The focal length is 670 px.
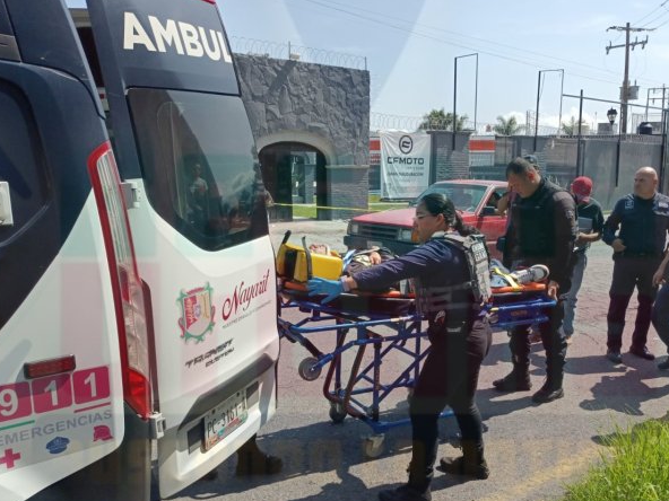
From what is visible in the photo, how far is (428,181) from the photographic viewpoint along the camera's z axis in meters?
20.6

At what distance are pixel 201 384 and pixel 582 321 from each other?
6.25m

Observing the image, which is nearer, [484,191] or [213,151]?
[213,151]

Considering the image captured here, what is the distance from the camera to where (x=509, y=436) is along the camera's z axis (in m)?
4.63

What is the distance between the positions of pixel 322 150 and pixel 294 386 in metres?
13.6

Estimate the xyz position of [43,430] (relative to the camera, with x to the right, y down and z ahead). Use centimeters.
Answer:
(-89, 55, 206)

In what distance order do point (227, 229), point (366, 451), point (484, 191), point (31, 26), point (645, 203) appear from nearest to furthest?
point (31, 26) → point (227, 229) → point (366, 451) → point (645, 203) → point (484, 191)

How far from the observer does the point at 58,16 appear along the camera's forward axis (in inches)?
85.8

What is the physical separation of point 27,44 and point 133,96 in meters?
0.98

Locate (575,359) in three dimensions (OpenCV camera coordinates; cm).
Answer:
(239, 108, 650)

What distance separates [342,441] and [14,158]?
308cm

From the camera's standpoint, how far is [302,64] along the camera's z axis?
57.9ft

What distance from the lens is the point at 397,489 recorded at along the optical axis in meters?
3.64

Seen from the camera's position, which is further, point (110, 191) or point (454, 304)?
point (454, 304)

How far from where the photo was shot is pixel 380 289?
3.80 meters

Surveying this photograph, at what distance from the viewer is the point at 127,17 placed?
121 inches

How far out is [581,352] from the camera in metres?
6.73

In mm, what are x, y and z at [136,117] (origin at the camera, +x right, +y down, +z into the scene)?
(-891, -596, 3069)

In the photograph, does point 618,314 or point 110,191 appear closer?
point 110,191

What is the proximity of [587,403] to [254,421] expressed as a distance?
308 centimetres

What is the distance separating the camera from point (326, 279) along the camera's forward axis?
379 centimetres

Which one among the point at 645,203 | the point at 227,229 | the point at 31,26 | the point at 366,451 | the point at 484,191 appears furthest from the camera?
the point at 484,191

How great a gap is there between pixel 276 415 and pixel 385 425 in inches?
40.6
